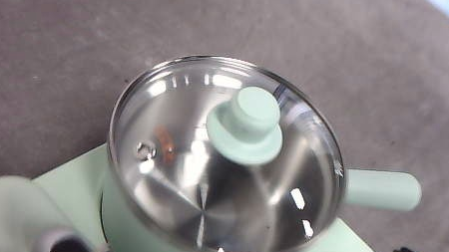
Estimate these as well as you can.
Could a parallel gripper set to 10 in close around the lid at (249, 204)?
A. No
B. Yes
B
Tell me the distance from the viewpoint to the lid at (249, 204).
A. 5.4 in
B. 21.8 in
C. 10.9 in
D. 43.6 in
C
